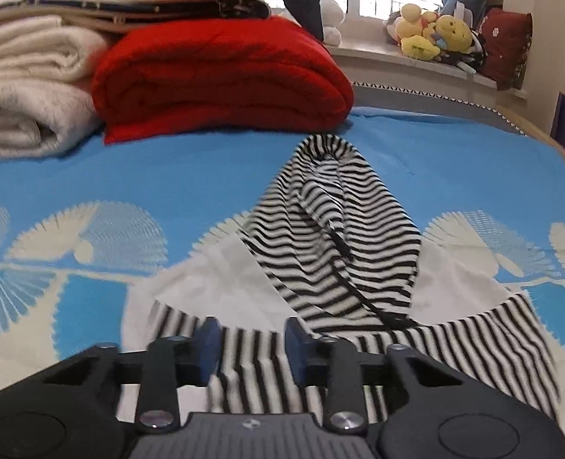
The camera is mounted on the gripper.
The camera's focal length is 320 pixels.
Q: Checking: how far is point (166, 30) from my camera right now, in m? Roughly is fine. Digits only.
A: 0.56
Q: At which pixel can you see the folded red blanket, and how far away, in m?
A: (219, 74), 0.58 meters
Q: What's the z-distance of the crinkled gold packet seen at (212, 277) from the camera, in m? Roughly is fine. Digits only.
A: Crinkled gold packet not found.
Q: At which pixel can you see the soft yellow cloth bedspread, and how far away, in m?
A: Can't see any soft yellow cloth bedspread.
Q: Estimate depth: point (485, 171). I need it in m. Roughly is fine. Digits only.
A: 0.63
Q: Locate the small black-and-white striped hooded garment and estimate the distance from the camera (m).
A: (332, 270), 0.35 meters
